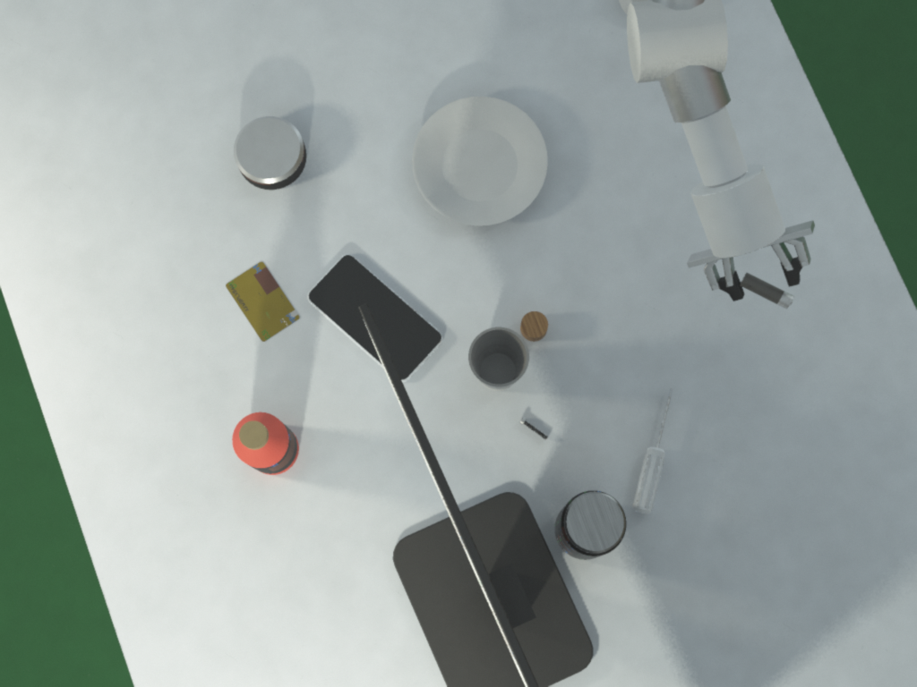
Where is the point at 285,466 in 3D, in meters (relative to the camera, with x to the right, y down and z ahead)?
(-0.199, 0.141, 1.524)

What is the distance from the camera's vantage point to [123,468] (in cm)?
156.0

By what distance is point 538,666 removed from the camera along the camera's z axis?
4.917 feet

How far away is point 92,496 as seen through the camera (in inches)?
61.19

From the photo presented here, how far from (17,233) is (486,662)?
2.504 feet

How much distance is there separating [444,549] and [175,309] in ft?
1.423

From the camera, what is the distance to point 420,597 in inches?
59.68

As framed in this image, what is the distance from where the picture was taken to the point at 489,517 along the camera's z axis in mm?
1532

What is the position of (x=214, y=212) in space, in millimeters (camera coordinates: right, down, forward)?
(-298, -160, 1617)

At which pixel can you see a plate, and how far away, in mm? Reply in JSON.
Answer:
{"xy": [479, 161], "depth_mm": 1620}

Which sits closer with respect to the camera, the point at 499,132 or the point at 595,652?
the point at 595,652

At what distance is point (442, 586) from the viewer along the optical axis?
1.518 meters

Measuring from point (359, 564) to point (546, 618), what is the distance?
0.224 metres

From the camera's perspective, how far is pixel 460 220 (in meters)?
1.589

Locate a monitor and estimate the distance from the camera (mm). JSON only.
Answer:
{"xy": [459, 594], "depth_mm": 1516}

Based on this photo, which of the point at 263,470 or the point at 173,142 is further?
the point at 173,142

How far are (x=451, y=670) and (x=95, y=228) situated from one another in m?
0.680

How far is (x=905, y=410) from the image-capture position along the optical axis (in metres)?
1.557
